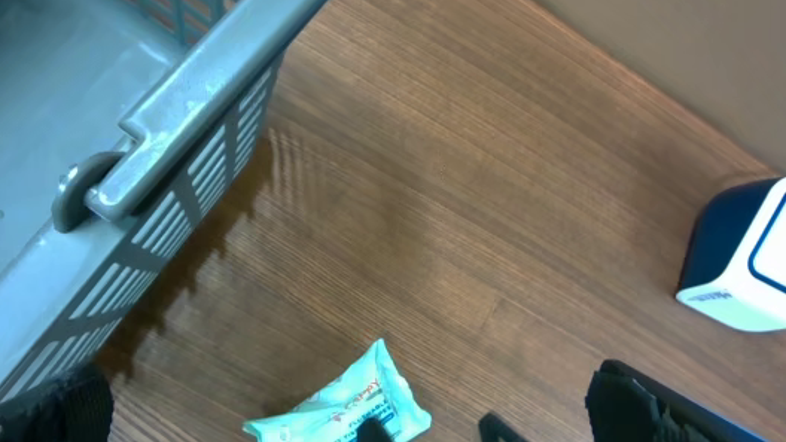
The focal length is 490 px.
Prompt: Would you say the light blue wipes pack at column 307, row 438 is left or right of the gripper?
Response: left

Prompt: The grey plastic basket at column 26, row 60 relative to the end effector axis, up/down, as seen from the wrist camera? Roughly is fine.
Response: up by 2 centimeters

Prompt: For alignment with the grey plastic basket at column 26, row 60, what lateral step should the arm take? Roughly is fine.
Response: left by 24 centimeters

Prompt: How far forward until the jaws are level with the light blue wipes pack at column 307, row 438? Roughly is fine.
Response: 17 centimeters

